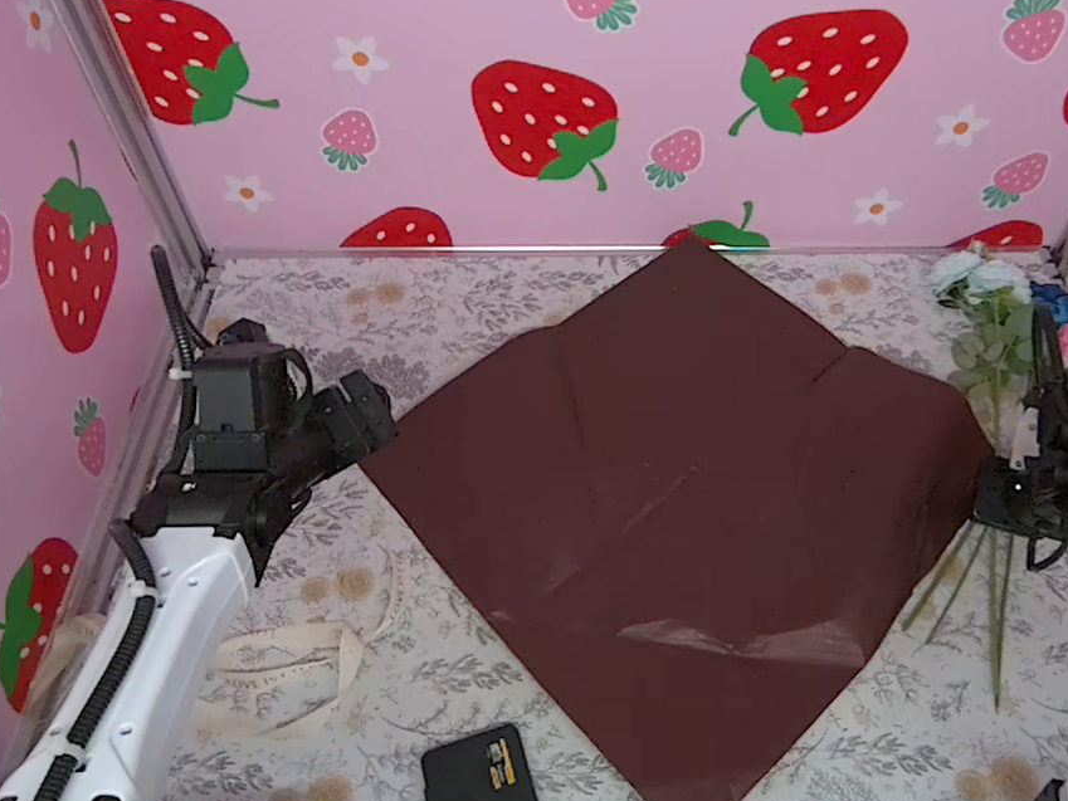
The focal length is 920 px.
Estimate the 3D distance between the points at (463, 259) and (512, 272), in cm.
7.0
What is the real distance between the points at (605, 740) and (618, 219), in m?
0.68
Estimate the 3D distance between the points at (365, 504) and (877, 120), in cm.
75.9
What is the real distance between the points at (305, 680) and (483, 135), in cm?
65.7
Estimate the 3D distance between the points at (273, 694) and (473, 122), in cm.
67.7
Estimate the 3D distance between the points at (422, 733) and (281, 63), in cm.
74.8
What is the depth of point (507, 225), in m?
1.25
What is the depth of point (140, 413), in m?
1.13
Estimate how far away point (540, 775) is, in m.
0.83
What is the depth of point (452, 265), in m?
1.24
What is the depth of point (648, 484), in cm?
100.9
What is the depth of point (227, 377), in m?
0.62
